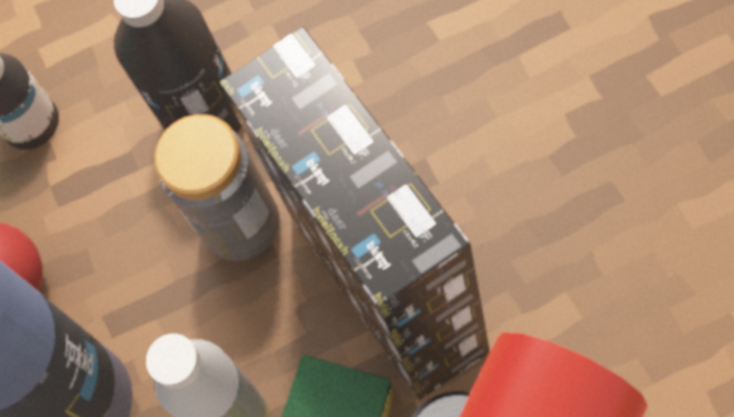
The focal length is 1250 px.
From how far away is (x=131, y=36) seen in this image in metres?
0.833

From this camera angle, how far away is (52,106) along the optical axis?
98.0 centimetres

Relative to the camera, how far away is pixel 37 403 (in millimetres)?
762

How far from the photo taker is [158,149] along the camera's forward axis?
32.20 inches

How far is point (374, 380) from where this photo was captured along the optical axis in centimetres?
85.0

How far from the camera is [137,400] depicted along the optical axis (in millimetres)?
896

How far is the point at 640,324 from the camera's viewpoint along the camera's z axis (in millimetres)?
868
